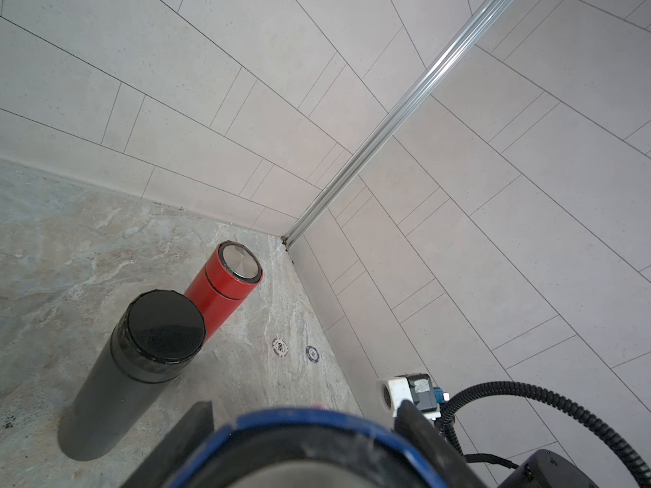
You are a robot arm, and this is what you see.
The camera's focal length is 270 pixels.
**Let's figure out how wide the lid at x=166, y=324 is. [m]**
0.052m.

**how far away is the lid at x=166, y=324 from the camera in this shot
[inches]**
8.4in.

